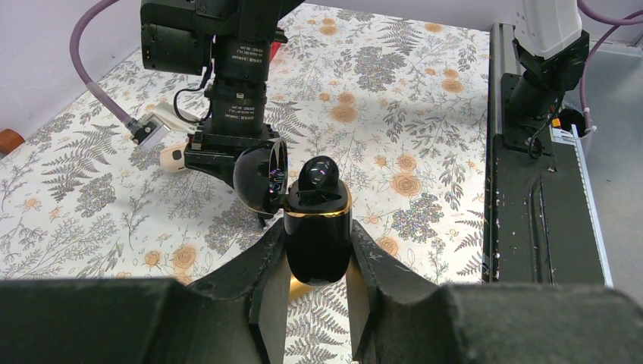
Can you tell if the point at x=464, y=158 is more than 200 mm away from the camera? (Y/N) Y
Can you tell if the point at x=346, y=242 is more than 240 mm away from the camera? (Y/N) N
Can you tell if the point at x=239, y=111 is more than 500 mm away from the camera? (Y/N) N
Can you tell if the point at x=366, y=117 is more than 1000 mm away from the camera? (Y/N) N
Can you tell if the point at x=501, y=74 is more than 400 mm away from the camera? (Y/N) Y
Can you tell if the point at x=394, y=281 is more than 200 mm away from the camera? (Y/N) N
